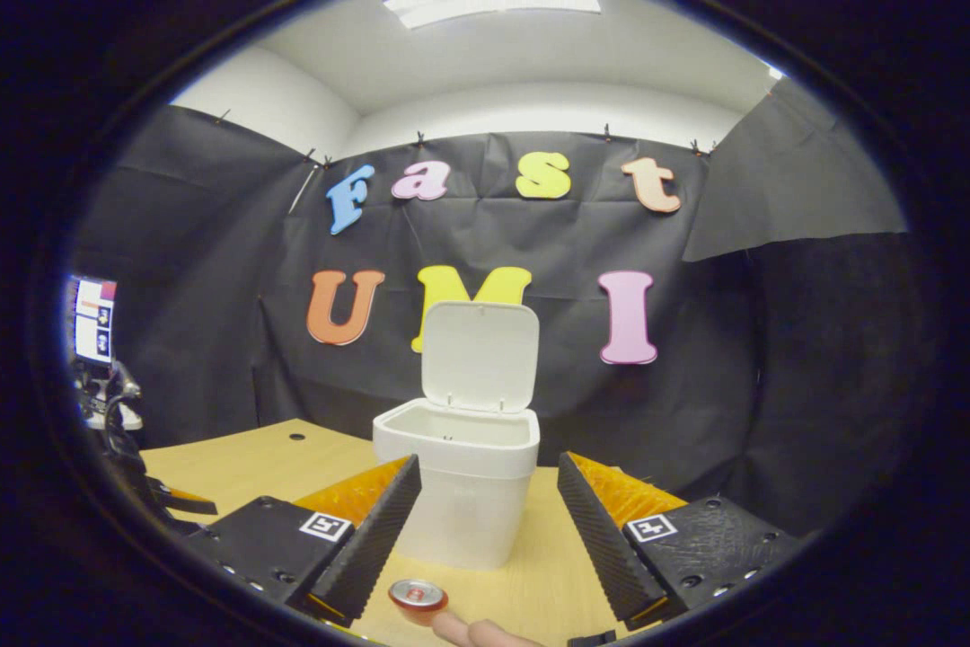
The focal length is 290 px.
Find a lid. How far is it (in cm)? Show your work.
Position in the image: (480, 335)
Edge pixels: (422, 353), (536, 359)
Size in pixels = sqrt((536 - 422)^2 + (359 - 353)^2) = 114 px
True size: about 19.3 cm
Distance from the camera = focal length * true size / size in pixels = 290 * 19.3 / 114 = 49.1 cm
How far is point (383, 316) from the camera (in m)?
0.90
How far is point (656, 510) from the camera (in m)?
0.07
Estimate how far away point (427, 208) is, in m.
0.93
